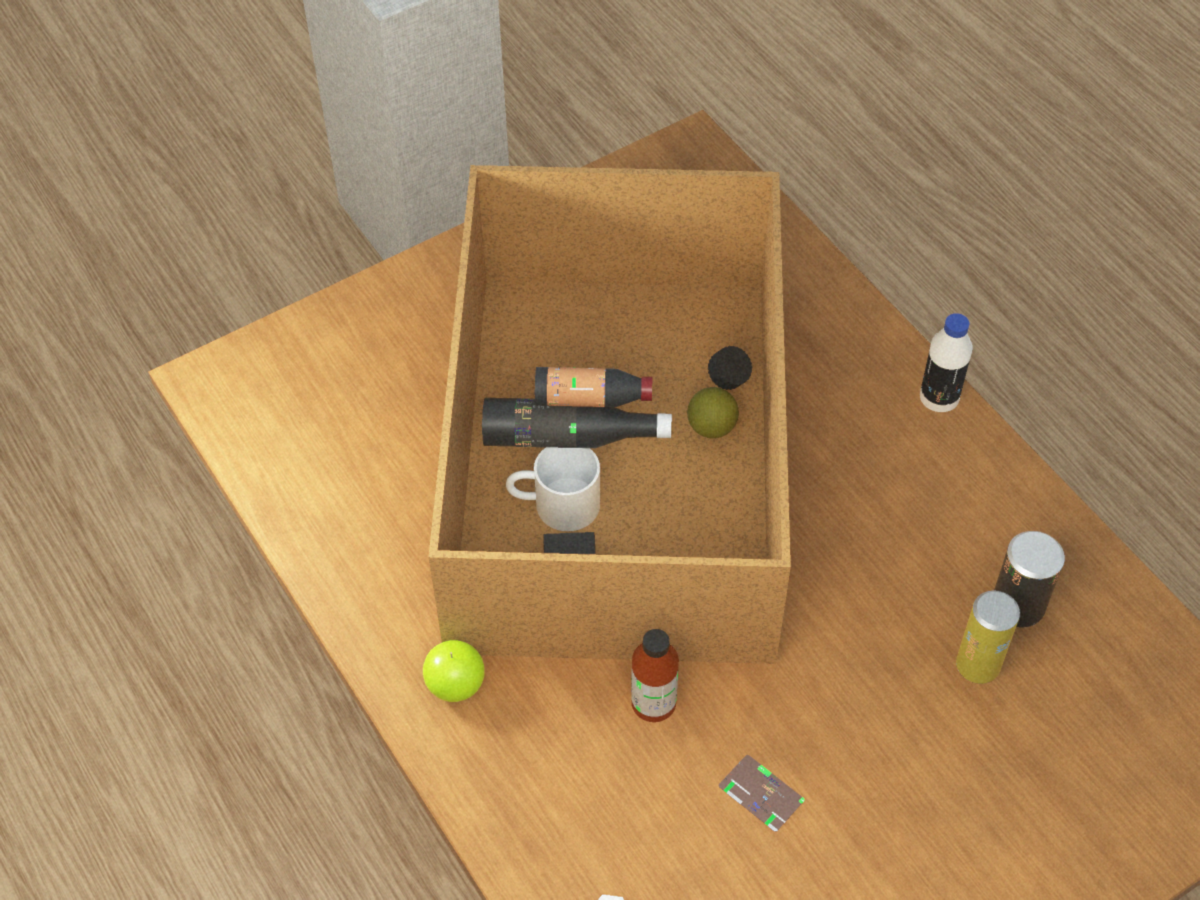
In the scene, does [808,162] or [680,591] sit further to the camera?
[808,162]

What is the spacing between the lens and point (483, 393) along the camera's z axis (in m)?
2.417

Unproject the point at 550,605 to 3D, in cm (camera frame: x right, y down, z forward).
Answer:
(-5.7, 17.9, 208.8)

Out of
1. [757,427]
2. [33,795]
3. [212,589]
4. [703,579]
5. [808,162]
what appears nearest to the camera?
[703,579]

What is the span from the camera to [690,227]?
242.8cm

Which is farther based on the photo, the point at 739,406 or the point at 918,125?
the point at 918,125

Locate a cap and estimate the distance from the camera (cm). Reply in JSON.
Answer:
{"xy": [729, 367], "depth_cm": 233.2}

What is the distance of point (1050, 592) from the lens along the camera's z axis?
7.061 ft

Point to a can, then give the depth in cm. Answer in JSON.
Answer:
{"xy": [1031, 574], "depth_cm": 211.1}

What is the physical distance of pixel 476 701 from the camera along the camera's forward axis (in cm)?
215.4

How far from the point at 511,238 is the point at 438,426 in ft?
0.919

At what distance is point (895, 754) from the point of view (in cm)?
211.1

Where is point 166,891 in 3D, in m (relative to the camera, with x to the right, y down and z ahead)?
(-0.692, 0.705, 2.902)

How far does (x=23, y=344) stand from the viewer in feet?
11.663

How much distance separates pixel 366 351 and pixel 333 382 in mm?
66

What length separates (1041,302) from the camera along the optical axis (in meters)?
3.600

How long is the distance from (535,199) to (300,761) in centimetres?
114.0

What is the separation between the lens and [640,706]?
6.943ft

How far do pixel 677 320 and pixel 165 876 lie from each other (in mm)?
1254
